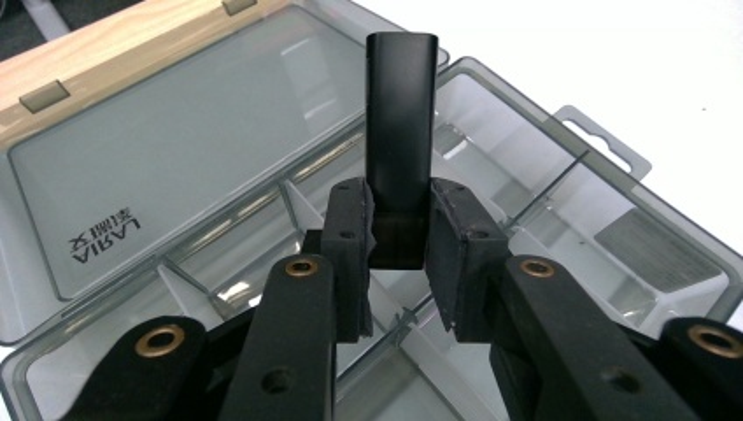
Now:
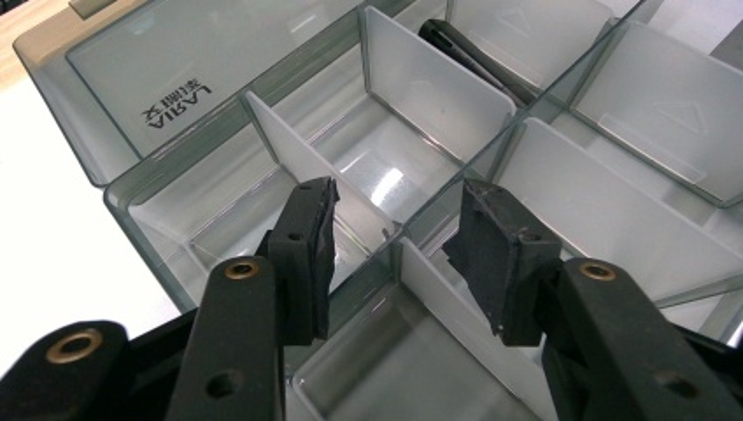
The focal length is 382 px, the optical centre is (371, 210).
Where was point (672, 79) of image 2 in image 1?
hidden
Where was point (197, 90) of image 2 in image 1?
[127, 222]
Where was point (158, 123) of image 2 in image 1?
[82, 257]
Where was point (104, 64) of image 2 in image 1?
[45, 166]
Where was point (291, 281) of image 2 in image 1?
on the gripper
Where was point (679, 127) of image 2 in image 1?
hidden
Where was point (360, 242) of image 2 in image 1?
hidden
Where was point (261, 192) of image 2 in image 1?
hidden
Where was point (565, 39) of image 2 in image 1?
hidden
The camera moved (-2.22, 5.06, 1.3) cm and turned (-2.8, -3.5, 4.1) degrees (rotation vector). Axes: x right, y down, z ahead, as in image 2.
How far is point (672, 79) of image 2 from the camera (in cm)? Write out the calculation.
Same point in image 1: hidden, so can't triangulate
Depth ~ 11.5 cm
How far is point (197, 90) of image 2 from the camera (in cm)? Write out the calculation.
Same point in image 1: (127, 222)
Lens distortion: small
Corrected for the turn = (127, 222) rotated by (2.8, 3.5, -4.1) degrees = (160, 219)
Disparity in y = 219 - 90 = 129 px
Pixels from centre = 219 - 210 = 9 px
Depth = (focal length * move down - pixels from centre * move ahead) / disparity = (382 * 5.06 - 9 * 1.3) / 129 = (1932.92 - 11.7) / 129 = 1921.22 / 129 = 14.9 cm
